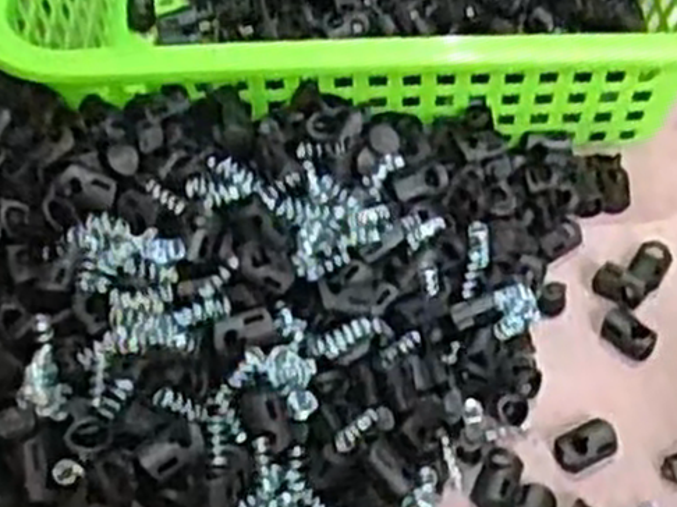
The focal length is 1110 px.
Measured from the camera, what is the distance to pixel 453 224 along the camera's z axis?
404 millimetres

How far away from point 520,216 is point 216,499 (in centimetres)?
16.3

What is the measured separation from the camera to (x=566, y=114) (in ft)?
1.436

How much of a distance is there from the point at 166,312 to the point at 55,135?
0.092 m

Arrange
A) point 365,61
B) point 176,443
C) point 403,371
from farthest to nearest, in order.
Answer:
point 365,61 > point 403,371 > point 176,443

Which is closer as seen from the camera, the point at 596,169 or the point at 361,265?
the point at 361,265

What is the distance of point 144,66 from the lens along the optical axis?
1.365 feet

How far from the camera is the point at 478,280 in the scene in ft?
1.282

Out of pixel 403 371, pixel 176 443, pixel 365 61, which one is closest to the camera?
pixel 176 443

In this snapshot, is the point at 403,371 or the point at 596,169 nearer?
the point at 403,371

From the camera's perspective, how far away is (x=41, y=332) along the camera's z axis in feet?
1.138

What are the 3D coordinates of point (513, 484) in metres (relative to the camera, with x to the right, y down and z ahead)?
(0.057, 0.074, 0.359)

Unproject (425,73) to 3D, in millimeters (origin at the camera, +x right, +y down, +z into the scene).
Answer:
(33, -69, 419)

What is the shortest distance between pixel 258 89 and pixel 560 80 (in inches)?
4.58

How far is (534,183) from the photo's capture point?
42.1 cm

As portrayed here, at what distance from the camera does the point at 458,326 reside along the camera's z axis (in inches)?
15.10

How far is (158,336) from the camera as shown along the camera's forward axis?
1.138ft

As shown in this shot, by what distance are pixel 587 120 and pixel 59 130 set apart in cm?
20.5

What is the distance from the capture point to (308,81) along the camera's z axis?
420 millimetres

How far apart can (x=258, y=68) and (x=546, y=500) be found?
19.0 centimetres

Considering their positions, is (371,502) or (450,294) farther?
(450,294)

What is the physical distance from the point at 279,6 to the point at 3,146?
0.162 m

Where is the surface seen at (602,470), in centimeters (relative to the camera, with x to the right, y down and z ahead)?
(8.8, 7.2, 36.8)
